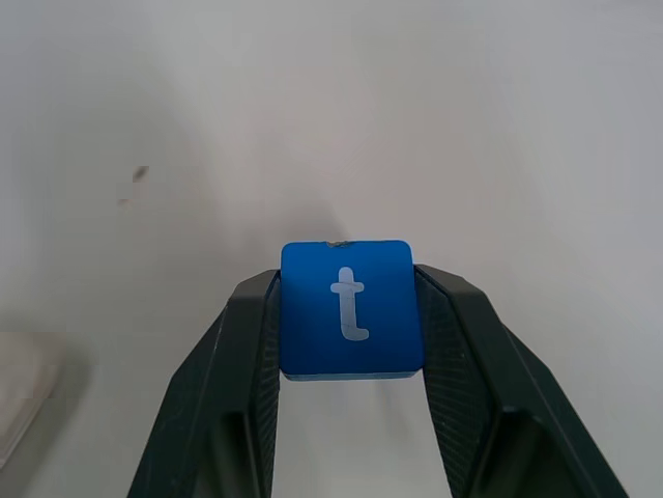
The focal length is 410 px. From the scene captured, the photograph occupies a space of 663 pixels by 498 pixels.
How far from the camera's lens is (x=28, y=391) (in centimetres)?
10.7

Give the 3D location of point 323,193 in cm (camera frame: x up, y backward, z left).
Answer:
(2.0, -14.6, 0.0)

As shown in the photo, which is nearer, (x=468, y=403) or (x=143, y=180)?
(x=468, y=403)

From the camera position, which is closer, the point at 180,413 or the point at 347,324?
the point at 180,413

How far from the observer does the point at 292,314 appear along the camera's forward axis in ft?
0.301

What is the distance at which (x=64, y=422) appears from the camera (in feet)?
0.354

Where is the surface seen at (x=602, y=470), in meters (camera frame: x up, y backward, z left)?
(-0.031, -0.056, -0.039)

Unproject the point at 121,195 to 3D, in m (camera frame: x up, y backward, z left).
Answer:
(0.019, -0.143, 0.071)

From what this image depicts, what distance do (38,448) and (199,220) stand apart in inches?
3.06

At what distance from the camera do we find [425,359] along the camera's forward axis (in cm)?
8.7

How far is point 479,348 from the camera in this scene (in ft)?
0.211

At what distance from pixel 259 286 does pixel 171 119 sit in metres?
0.104

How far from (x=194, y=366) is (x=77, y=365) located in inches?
2.67

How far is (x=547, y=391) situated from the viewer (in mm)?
61

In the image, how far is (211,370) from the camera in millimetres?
63

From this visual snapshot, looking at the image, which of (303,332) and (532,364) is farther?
(303,332)

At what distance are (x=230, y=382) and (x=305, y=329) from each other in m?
0.031

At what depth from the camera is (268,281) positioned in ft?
0.287

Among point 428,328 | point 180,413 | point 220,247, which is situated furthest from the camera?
point 220,247

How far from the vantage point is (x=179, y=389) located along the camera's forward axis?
6.3cm

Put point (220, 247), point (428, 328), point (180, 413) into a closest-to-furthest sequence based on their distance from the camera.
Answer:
point (180, 413), point (428, 328), point (220, 247)

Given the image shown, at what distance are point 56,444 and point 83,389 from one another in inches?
0.57

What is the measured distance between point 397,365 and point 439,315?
0.053ft
